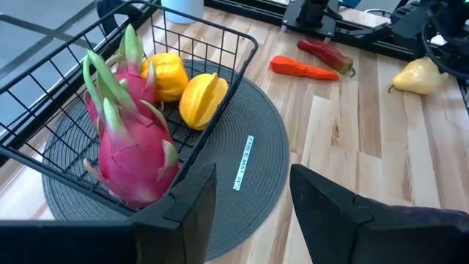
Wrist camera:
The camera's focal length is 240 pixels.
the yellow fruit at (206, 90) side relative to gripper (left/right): Left
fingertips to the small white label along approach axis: 26 cm
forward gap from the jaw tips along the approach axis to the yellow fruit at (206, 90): 26 cm
